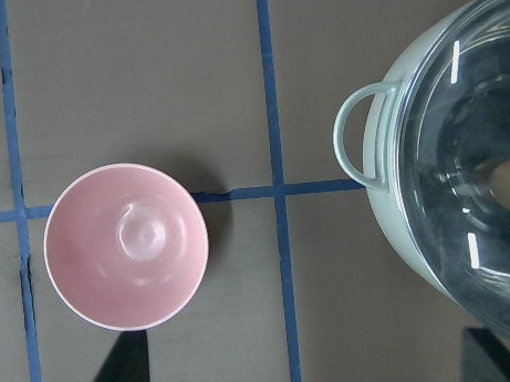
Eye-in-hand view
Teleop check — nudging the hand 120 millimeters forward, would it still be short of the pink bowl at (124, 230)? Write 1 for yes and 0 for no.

1

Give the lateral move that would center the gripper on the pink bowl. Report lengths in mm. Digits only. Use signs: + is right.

-136

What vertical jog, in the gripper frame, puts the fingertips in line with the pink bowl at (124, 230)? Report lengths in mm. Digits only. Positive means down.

39

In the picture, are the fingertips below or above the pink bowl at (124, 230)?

below

